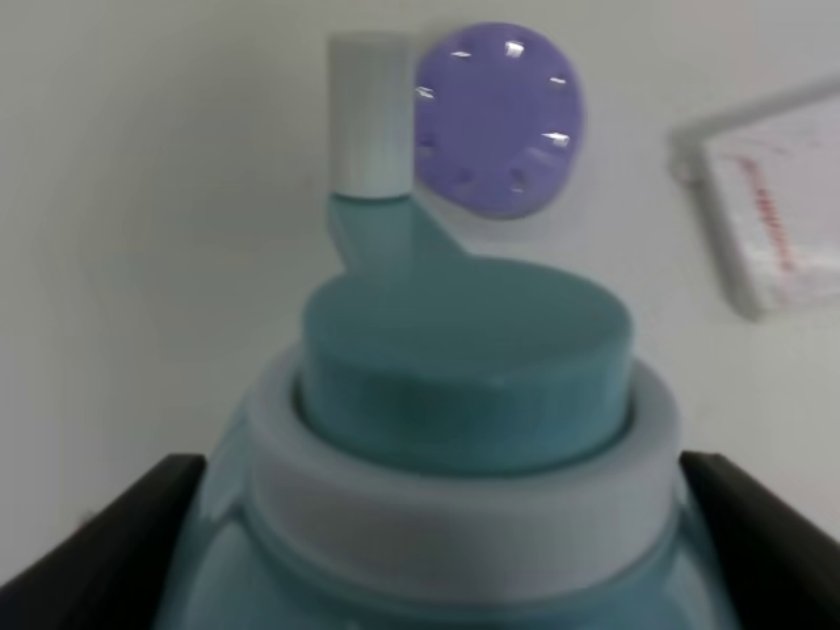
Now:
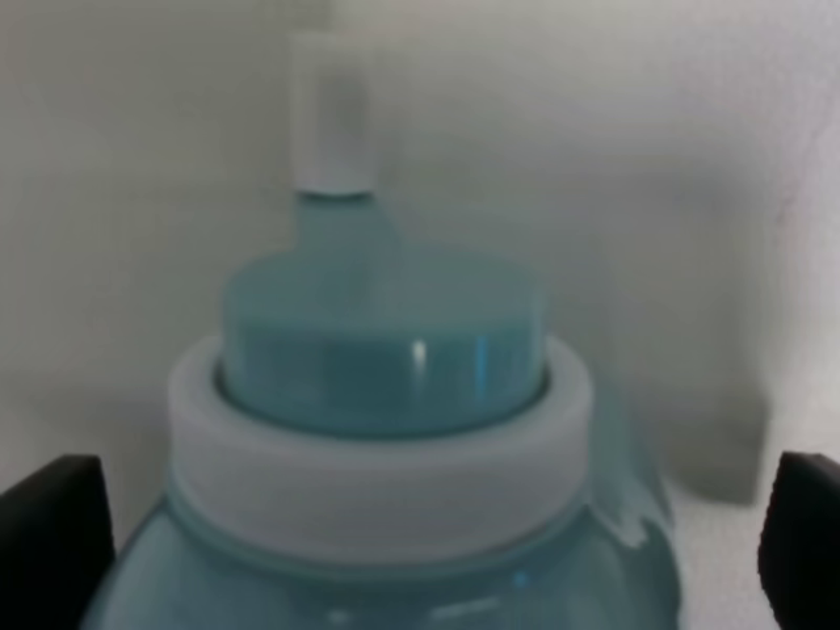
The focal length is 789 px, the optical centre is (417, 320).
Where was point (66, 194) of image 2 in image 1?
[172, 338]
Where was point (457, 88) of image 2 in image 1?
[283, 303]
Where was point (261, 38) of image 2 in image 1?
[232, 292]
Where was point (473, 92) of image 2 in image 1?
[287, 304]
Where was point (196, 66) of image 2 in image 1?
[213, 300]
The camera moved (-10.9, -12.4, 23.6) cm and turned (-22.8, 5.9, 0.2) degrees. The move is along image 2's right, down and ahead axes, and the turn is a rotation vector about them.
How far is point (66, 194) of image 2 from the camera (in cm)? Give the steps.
Match in image 1: (172, 338)
Lens distortion: small
Without the rotation = (172, 338) rotated by (22.8, -5.9, -0.2) degrees = (55, 4)
Disparity in y = 4 - 194 = -190 px
Pixels from centre = 4 - 320 = -316 px
Depth = (focal length * move down - pixels from centre * move ahead) / disparity = (789 * (-12.4) - (-316) * 23.6) / (-190) = (-9783.6 - (-7457.6)) / (-190) = -2326 / (-190) = 12.2 cm
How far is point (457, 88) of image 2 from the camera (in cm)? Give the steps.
Match in image 1: (283, 303)
Lens distortion: small
Without the rotation = (283, 303) rotated by (22.8, -5.9, -0.2) degrees = (179, -36)
Disparity in x = 179 - 457 = -278 px
Pixels from centre = 179 - 417 = -238 px
Depth = (focal length * move right - pixels from centre * move ahead) / disparity = (789 * (-10.9) - (-238) * 23.6) / (-278) = (-8600.1 - (-5616.8)) / (-278) = -2983.3 / (-278) = 10.7 cm
